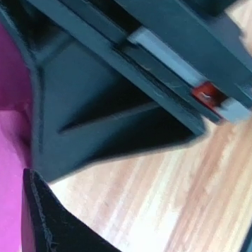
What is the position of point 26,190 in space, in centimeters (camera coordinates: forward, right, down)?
(12.2, -2.7, 1.8)

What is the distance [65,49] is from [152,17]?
0.111 feet

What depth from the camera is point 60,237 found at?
0.297ft

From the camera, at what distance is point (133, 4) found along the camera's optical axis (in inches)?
4.61

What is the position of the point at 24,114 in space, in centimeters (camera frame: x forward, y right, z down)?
(20.8, -4.6, -0.5)

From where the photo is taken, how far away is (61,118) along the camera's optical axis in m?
0.173

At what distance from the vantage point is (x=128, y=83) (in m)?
0.163

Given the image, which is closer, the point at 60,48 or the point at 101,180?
the point at 60,48

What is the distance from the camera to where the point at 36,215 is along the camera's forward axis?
102mm

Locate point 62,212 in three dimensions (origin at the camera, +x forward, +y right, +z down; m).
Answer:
(0.106, -0.015, 0.020)

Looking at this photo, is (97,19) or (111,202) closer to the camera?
(97,19)

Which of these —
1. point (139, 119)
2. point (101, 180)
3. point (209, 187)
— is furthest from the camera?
point (209, 187)

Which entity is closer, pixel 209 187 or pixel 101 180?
pixel 101 180

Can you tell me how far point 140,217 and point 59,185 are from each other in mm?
62

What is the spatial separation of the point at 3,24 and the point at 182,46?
4.9 centimetres

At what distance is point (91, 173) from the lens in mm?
243

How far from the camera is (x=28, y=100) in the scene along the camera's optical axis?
211 millimetres

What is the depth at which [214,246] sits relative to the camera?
1.051 feet

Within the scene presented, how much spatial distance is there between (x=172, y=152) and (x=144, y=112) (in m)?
0.115

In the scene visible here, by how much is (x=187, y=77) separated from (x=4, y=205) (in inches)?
4.16

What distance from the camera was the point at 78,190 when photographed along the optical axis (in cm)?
23.8

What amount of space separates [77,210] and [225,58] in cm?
13.1

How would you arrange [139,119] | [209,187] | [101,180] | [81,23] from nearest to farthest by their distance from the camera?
1. [81,23]
2. [139,119]
3. [101,180]
4. [209,187]
